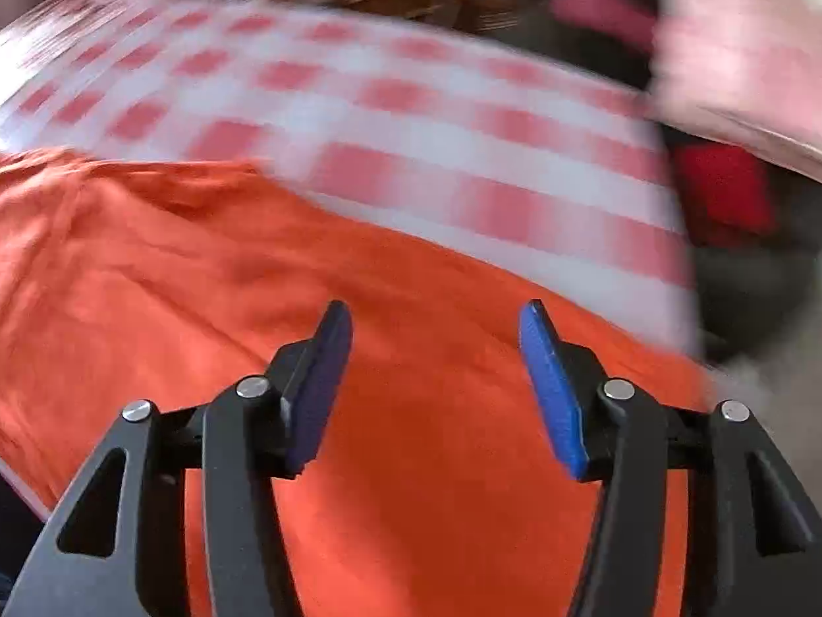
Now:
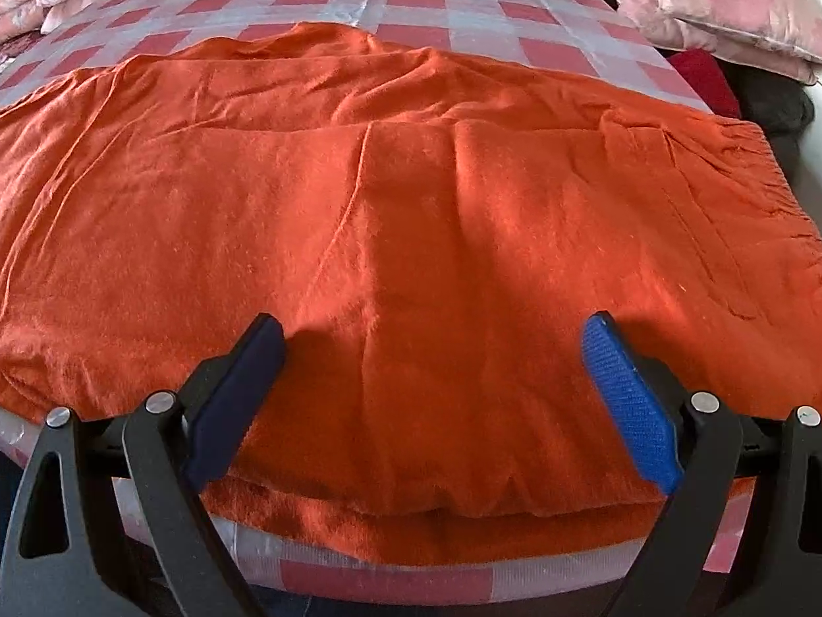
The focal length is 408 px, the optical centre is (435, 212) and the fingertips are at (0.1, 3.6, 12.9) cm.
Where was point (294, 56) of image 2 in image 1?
[214, 215]
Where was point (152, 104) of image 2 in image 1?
[102, 231]
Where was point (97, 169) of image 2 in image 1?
[59, 287]
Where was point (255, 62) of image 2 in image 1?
[178, 218]
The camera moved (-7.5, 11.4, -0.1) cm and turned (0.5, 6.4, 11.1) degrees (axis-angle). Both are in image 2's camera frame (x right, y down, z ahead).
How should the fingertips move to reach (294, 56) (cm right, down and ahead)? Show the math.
In image 1: (214, 215)
Lens distortion: too large to triangulate
Depth by eye ≈ 22.5 cm
Right of the camera ≈ -8.6 cm
Down from the camera ≈ -9.5 cm
From the fingertips = (right, down, depth) - fingertips = (-8.6, -9.5, 22.5) - (0.1, 3.6, 12.9) = (-8.7, -13.1, 9.6) cm
Would the fingertips close on that exact spot? no
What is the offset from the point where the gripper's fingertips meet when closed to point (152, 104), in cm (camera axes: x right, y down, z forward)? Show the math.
In image 1: (102, 231)
Lens distortion: too large to triangulate
Depth by eye ≈ 17.3 cm
Right of the camera ≈ -15.0 cm
Down from the camera ≈ -5.7 cm
From the fingertips = (right, down, depth) - fingertips = (-15.0, -5.7, 17.3) - (0.1, 3.6, 12.9) = (-15.1, -9.3, 4.4) cm
Would the fingertips close on that exact spot? no
